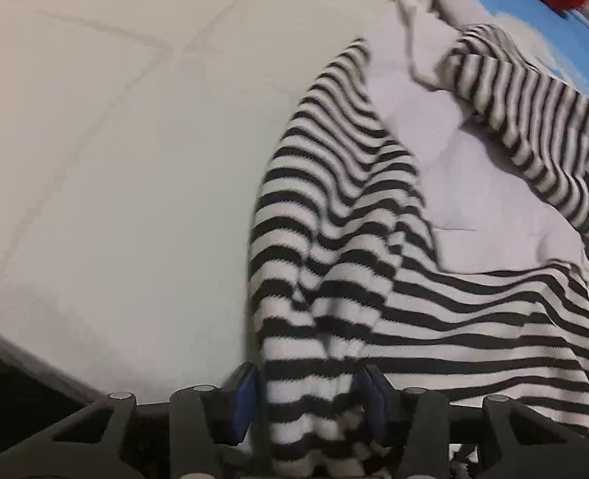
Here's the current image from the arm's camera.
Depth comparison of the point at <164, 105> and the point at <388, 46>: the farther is the point at <388, 46>.
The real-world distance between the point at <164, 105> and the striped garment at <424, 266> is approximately 165 millimeters.
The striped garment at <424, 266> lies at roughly 195 millimeters from the camera.
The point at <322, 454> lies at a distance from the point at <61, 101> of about 220 millimeters.
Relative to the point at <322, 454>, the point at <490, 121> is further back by 126 millimeters.
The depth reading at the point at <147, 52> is 206 millimeters.
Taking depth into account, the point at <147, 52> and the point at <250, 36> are 70 millimeters apart.
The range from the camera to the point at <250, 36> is 235 millimeters.
